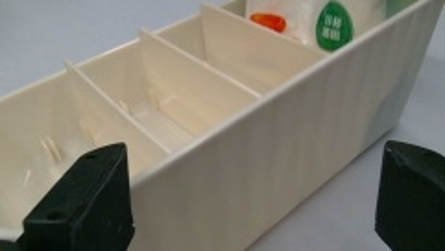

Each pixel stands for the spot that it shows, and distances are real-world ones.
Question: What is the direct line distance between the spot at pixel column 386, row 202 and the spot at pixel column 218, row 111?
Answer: roughly 12.7cm

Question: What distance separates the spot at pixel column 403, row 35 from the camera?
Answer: roughly 18.2cm

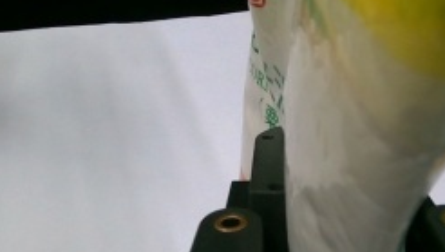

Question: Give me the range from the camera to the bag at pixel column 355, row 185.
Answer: roughly 5.8cm

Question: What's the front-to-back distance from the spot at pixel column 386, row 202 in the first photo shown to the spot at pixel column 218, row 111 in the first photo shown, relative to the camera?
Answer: roughly 11.8cm

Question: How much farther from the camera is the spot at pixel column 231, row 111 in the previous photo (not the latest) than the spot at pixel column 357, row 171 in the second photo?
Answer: 14.5cm

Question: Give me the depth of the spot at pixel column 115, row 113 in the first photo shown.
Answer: roughly 18.9cm

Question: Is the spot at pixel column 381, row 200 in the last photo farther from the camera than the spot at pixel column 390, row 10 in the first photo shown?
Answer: nope

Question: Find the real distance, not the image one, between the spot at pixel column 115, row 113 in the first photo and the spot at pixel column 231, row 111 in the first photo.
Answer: roughly 5.7cm

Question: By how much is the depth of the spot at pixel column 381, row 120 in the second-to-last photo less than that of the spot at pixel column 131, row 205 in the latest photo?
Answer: 13.8cm

